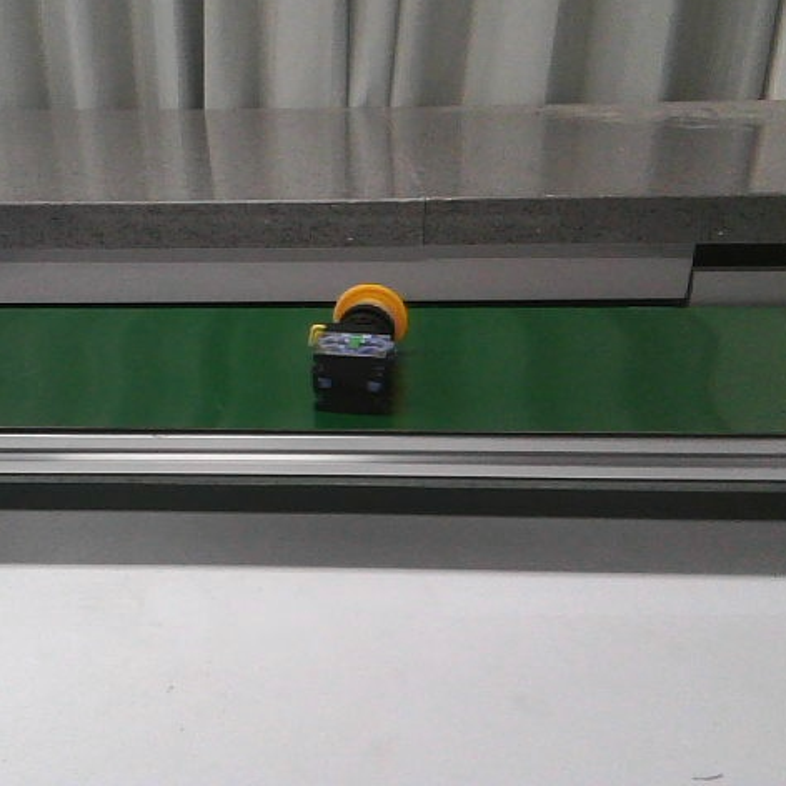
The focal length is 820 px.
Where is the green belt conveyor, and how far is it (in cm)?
(218, 392), 39.1 cm
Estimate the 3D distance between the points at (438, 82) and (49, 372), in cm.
99.9
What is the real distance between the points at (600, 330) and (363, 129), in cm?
86.8
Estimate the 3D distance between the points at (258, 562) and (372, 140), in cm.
97.9
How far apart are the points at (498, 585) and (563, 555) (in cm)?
4.0
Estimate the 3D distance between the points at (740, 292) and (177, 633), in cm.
56.4
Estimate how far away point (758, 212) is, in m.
0.631
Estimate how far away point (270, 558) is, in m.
0.385
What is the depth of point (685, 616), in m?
0.342
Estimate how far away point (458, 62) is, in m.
1.246
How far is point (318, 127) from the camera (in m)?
1.233
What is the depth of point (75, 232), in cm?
66.0
